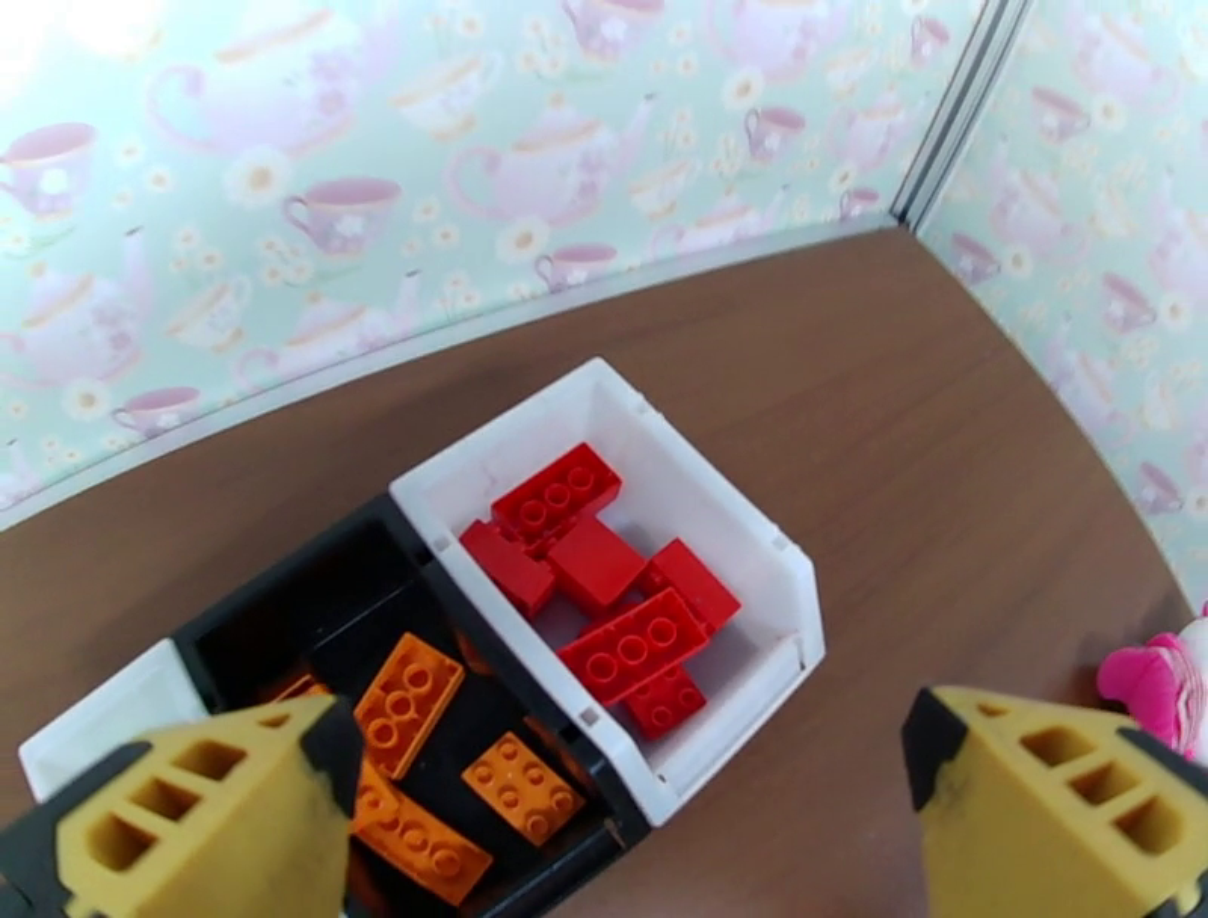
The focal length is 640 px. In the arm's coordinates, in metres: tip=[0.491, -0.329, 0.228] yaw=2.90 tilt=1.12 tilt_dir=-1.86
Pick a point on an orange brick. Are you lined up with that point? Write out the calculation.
Orange brick: pixel (521, 788)
Spot straight below the gripper: (568, 807)
Offset right in the picture ≈ -0.020 m
Offset up in the picture ≈ 0.007 m
Picture right, in the arm's axes = (cos(yaw), sin(yaw)) = (cos(2.90), sin(2.90)) = (-0.971, 0.239)
Picture up, in the arm's axes = (-sin(yaw), cos(yaw)) = (-0.239, -0.971)
Move = offset right × picture right + offset up × picture up = -0.020 × (-0.971, 0.239) + 0.007 × (-0.239, -0.971) = (0.018, -0.012) m
Target = tip + move = (0.491, -0.329) + (0.018, -0.012) = (0.509, -0.341) m
Distance to move = √(0.018² + (-0.012)²) = 0.022 m
Lined up (within 0.02 m)? 0.022 ≥ 0.02, so no
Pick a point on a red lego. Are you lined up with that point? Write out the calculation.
Red lego: pixel (656, 636)
Spot straight below the gripper: (568, 807)
Offset right in the picture ≈ 0.037 m
Offset up in the picture ≈ 0.079 m
Picture right, in the arm's axes = (cos(yaw), sin(yaw)) = (cos(2.90), sin(2.90)) = (-0.971, 0.239)
Picture up, in the arm's axes = (-sin(yaw), cos(yaw)) = (-0.239, -0.971)
Move = offset right × picture right + offset up × picture up = 0.037 × (-0.971, 0.239) + 0.079 × (-0.239, -0.971) = (-0.055, -0.068) m
Target = tip + move = (0.491, -0.329) + (-0.055, -0.068) = (0.436, -0.397) m
Distance to move = √((-0.055)² + (-0.068)²) = 0.087 m
Lined up (within 0.02 m)? 0.087 ≥ 0.02, so no
